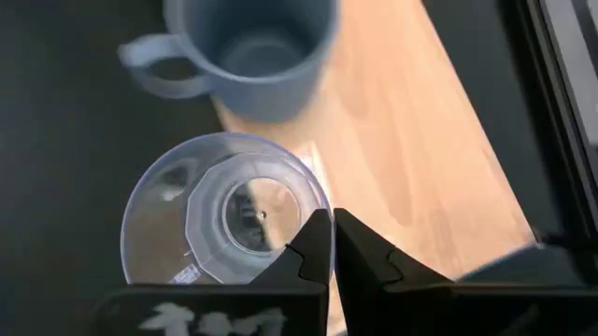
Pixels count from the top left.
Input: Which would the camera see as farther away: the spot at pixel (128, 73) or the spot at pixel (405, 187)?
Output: The spot at pixel (128, 73)
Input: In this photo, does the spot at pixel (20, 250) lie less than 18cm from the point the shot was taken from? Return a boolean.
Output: False
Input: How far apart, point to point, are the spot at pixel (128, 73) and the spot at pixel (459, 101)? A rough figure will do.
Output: Around 31cm
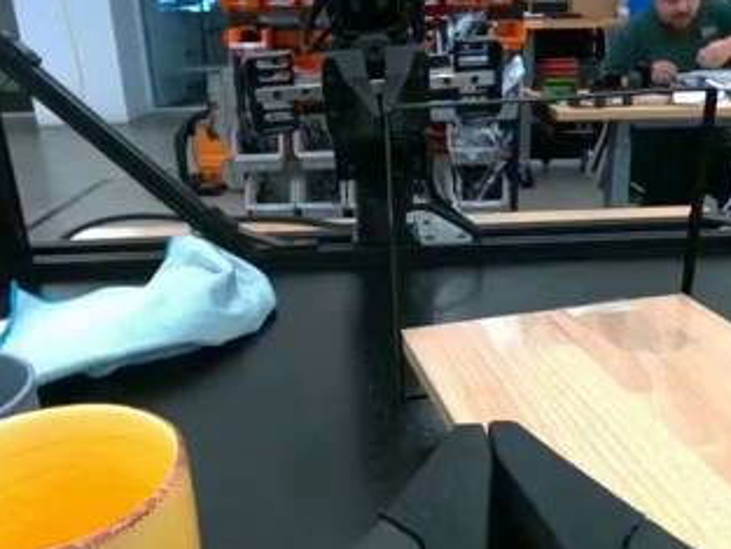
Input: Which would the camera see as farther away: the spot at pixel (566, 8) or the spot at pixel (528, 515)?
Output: The spot at pixel (566, 8)
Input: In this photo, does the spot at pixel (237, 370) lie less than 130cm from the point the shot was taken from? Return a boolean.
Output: True
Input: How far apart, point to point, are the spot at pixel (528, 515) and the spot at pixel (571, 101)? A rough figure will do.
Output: Around 240cm
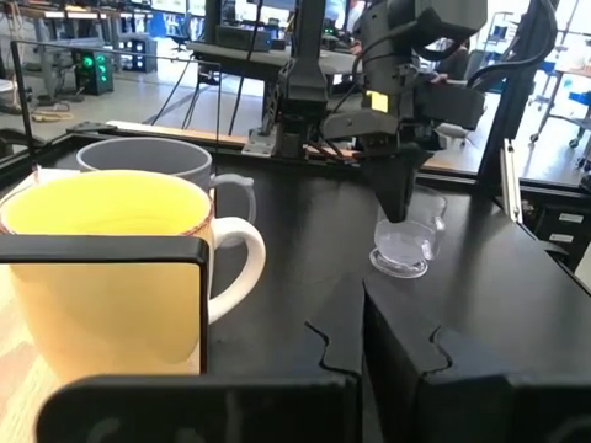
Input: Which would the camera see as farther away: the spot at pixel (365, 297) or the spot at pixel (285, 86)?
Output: The spot at pixel (285, 86)
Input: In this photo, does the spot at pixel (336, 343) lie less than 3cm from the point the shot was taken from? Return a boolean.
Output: False
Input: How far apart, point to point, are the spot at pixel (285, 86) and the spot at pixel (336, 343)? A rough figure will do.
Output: Around 61cm
